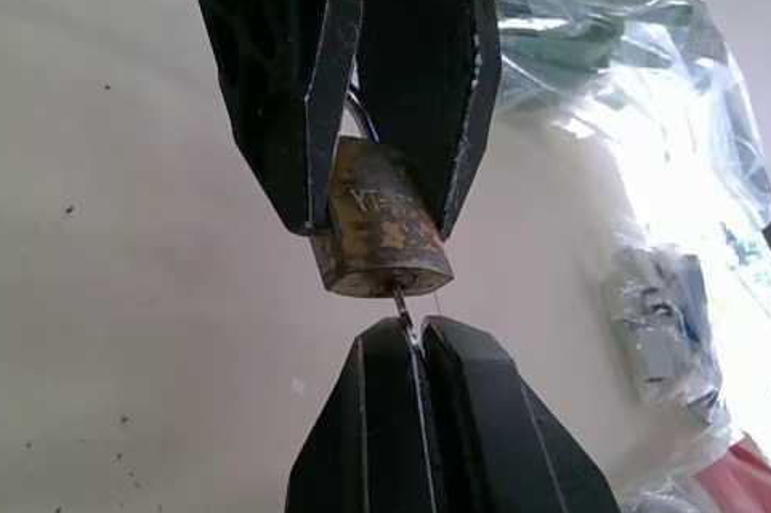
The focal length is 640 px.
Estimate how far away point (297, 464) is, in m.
0.069
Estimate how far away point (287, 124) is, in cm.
8.7
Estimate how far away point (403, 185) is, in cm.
10.5
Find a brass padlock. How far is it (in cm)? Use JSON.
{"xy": [377, 249], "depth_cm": 9.4}
